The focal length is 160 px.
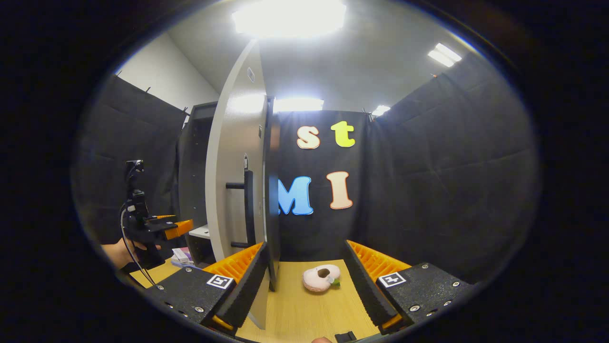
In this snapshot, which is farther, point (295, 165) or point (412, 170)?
point (295, 165)

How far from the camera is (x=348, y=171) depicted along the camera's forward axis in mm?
314

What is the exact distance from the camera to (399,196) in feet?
0.766

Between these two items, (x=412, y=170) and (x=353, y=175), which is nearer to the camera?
(x=412, y=170)

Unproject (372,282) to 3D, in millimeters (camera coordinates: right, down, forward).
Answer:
(37, 56, 60)

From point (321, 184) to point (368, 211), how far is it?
0.114 m

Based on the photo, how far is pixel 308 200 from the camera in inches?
12.18

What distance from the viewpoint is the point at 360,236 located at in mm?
296

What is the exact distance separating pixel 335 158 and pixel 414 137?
0.170 meters

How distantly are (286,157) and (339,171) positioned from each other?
0.115 meters

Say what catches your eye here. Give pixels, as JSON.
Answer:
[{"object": "pink doughnut-shaped toy", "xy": [322, 278]}, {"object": "door", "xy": [232, 176]}, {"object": "wooden table", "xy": [304, 314]}]

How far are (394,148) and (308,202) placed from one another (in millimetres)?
206

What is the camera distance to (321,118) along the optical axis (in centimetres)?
34.1

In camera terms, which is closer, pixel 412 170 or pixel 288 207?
pixel 412 170

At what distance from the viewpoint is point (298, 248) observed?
0.301m

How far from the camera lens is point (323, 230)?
30.3cm

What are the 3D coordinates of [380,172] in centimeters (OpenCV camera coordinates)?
(15.8, -3.1, 28.1)

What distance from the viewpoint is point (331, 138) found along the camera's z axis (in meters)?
0.330
